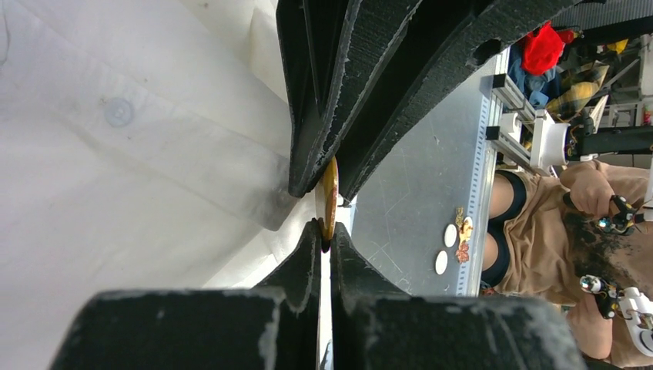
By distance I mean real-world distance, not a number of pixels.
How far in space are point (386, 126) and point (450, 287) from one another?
583mm

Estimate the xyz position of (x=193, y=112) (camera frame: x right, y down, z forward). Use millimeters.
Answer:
(-102, -55, 245)

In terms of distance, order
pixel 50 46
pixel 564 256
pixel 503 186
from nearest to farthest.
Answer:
pixel 50 46 < pixel 503 186 < pixel 564 256

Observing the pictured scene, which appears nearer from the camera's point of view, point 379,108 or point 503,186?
point 379,108

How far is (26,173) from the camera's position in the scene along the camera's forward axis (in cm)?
20.0

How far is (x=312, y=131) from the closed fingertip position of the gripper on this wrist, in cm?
4.8

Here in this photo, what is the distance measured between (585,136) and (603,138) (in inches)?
1.67

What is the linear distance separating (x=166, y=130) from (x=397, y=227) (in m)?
0.337

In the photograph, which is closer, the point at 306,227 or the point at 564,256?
the point at 306,227

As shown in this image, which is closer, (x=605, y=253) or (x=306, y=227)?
(x=306, y=227)

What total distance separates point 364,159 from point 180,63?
189 mm

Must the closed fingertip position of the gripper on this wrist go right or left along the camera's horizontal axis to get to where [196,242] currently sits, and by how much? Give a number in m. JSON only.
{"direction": "left", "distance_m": 0.102}

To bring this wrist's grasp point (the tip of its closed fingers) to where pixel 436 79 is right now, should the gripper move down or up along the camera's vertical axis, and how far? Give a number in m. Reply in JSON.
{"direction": "up", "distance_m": 0.052}

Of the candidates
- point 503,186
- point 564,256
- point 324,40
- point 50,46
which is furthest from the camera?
point 564,256

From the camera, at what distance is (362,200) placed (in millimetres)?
419

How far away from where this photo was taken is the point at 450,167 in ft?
1.923

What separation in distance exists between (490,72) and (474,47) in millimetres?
691

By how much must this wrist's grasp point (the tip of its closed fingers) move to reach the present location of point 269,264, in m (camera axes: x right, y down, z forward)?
(-0.052, 0.049, 0.137)

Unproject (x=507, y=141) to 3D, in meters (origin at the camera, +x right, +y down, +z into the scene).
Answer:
(0.394, -0.100, 0.741)

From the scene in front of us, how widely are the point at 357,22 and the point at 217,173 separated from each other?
19.4cm

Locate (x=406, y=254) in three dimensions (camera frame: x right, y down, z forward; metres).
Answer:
(0.112, 0.103, 0.501)

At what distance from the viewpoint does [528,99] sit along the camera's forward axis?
3.902 ft

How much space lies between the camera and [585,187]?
0.910 metres

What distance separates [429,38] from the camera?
10.0cm

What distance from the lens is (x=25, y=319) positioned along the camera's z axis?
0.202 metres

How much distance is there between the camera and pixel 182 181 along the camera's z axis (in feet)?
0.797

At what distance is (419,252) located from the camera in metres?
0.529
